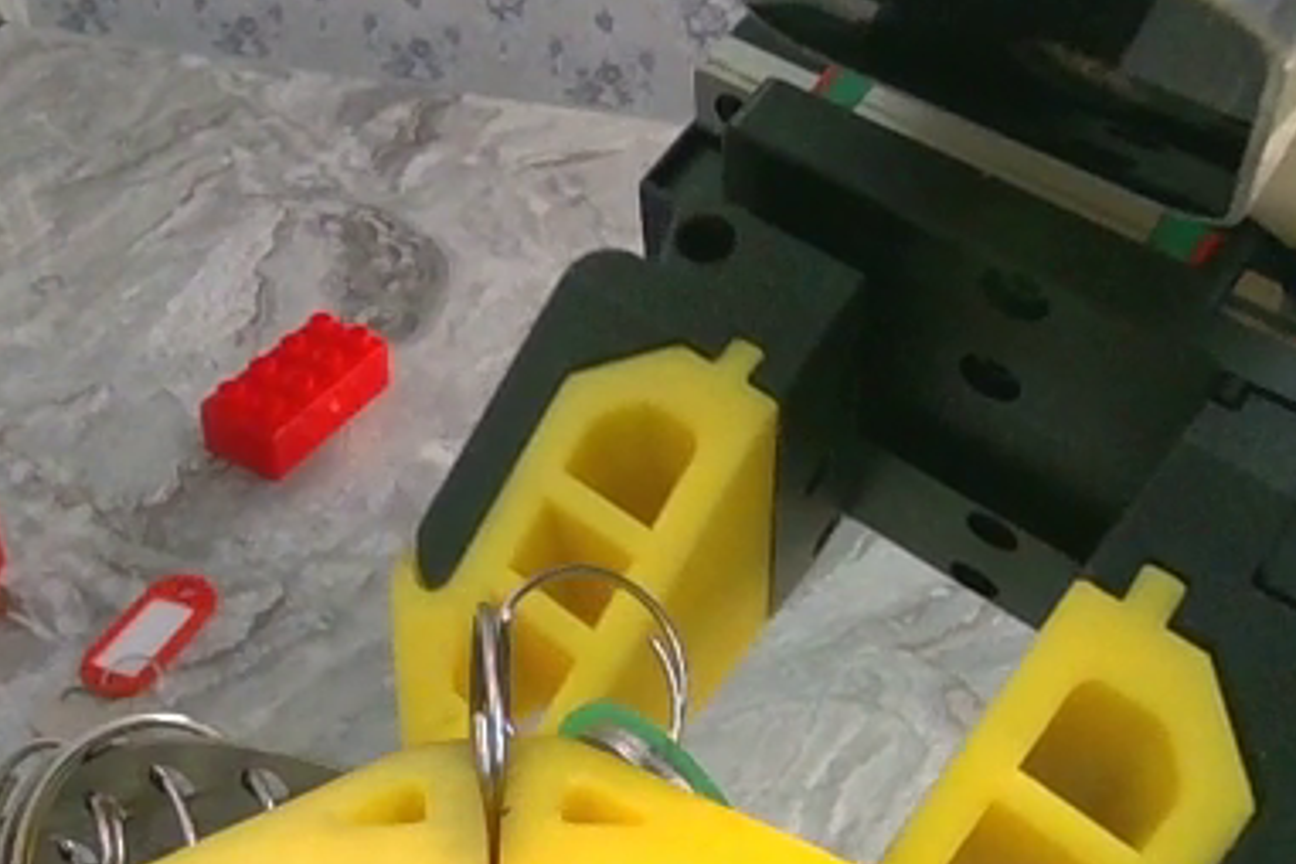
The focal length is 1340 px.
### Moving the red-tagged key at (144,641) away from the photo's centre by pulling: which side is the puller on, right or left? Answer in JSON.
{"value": "left"}

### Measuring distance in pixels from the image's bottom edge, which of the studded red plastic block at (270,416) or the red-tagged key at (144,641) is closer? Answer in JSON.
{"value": "the red-tagged key"}

